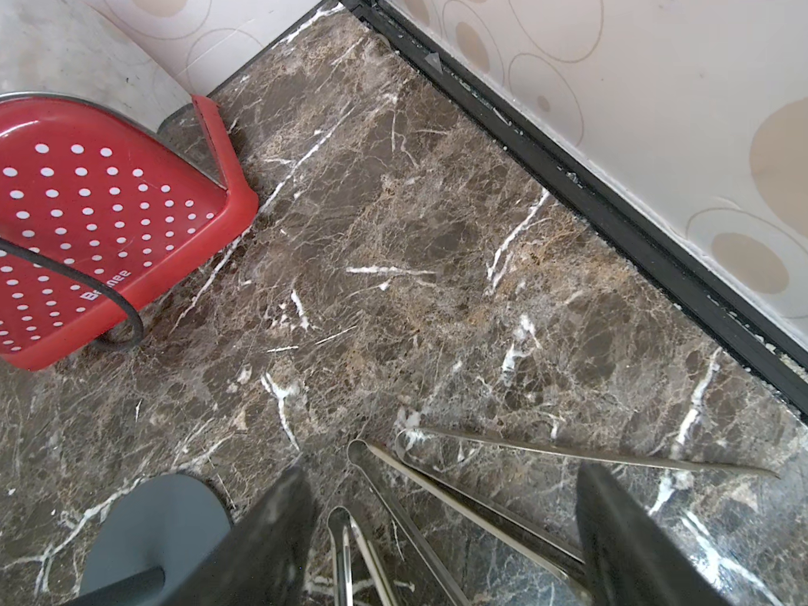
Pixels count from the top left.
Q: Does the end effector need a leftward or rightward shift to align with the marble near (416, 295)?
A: left
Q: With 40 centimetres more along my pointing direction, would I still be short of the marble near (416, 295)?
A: no
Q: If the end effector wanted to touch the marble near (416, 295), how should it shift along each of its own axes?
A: left by 2.6 centimetres, down by 8.9 centimetres, forward by 23.1 centimetres
